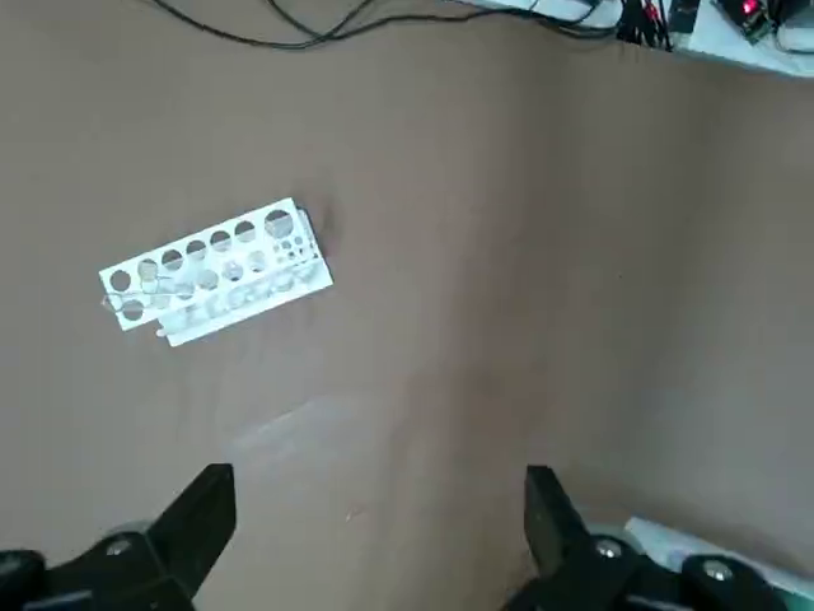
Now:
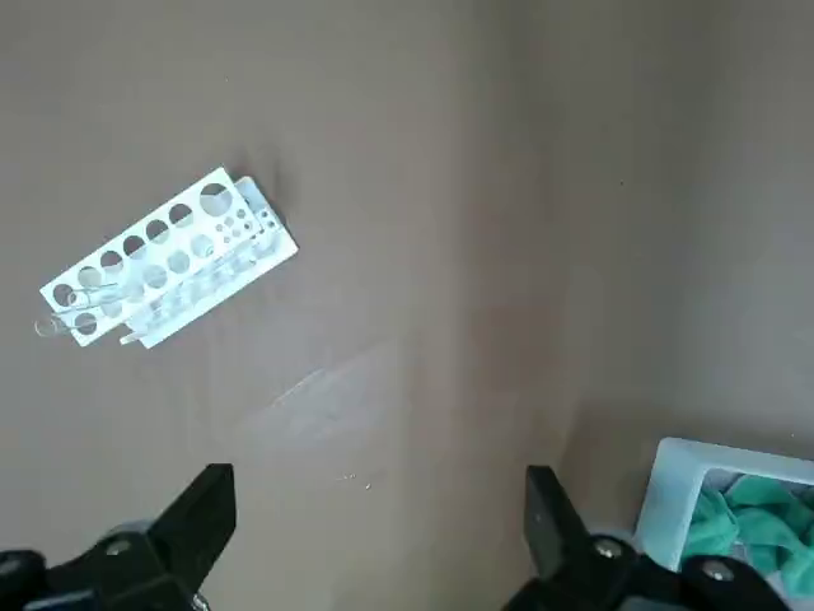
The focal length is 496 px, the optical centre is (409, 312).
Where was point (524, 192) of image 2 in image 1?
[539, 271]
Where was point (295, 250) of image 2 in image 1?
[330, 283]
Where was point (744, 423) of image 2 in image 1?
[706, 515]
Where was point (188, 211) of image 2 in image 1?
[251, 229]
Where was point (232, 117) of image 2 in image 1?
[299, 159]
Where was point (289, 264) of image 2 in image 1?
[320, 295]
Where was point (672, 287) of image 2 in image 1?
[655, 377]
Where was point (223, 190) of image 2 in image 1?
[287, 217]
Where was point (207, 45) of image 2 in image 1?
[293, 97]
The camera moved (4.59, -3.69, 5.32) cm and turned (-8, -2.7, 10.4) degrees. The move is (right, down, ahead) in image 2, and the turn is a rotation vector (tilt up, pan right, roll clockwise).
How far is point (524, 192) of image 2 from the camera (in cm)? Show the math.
Match in image 1: (539, 271)
Lens distortion: small
Without the rotation = (539, 271) rotated by (8, 2.7, -10.4) degrees = (551, 173)
Parallax in x = 551 - 524 = 27 px
Pixels from centre = 551 - 409 = 142 px
Depth = (focal length · move right - pixels from centre · move ahead) / parallax = (496 · 4.59 - 142 · 5.32) / 27 = (2276.64 - 755.44) / 27 = 1521.2 / 27 = 56.3 cm
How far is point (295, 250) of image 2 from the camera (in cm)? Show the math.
Match in image 1: (330, 283)
Lens distortion: small
Without the rotation = (330, 283) rotated by (8, 2.7, -10.4) degrees = (342, 226)
Parallax in x = 342 - 295 = 47 px
Pixels from centre = 342 - 409 = -67 px
Depth = (focal length · move right - pixels from centre · move ahead) / parallax = (496 · 4.59 - (-67) · 5.32) / 47 = (2276.64 - (-356.44)) / 47 = 2633.08 / 47 = 56.0 cm
